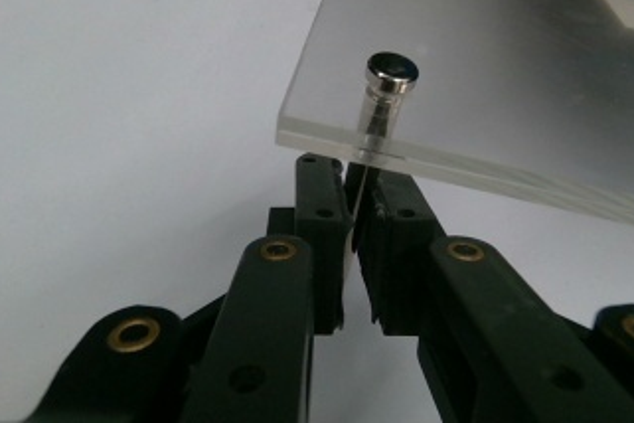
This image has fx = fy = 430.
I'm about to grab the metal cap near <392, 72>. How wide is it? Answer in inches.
0.4
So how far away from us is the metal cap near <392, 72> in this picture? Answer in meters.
0.090
